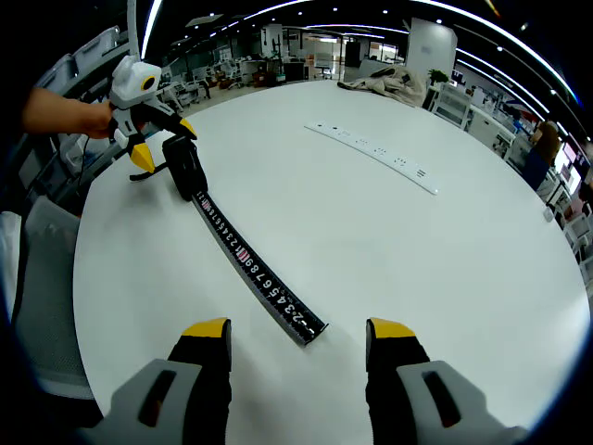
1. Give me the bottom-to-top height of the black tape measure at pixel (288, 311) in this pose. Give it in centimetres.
1.7 centimeters
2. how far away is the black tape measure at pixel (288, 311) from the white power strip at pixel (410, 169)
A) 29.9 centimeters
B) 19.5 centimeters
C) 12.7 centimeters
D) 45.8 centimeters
A
